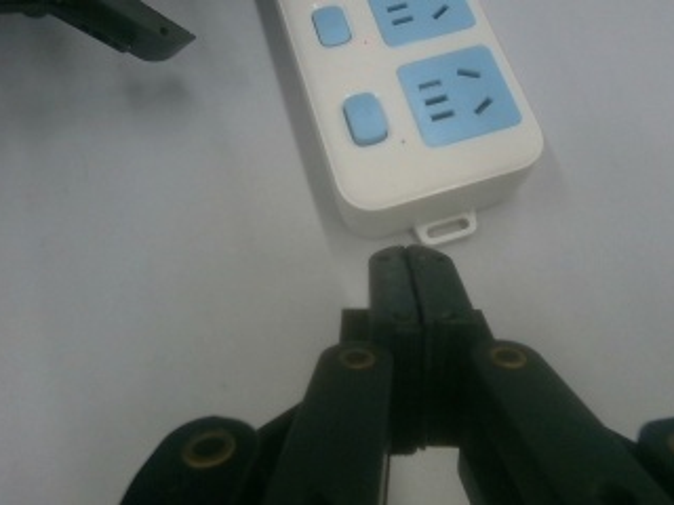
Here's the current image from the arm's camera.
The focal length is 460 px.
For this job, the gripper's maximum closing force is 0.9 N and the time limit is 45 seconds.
need distance point [3, 287] to the power strip at pixel [415, 104]
Give it in cm.
16.5 cm
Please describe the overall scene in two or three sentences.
A white power strip with blue socket panels and blue switches lies on a plain, pale surface, partly cut off by the top of the image. A dark gripper with its jaws together extends from the bottom of the view towards the end of the strip. Part of another dark object is visible in the upper left corner.
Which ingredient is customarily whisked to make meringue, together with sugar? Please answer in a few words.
Egg whites
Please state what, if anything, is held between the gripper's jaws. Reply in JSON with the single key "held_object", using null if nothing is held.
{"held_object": null}
Depth check: is point [9, 209] in front of the power strip at pixel [415, 104] from the camera's point of view? Answer yes or no.
no
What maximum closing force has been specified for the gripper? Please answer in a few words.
0.9 N
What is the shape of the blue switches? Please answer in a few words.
Rectangular with rounded corners
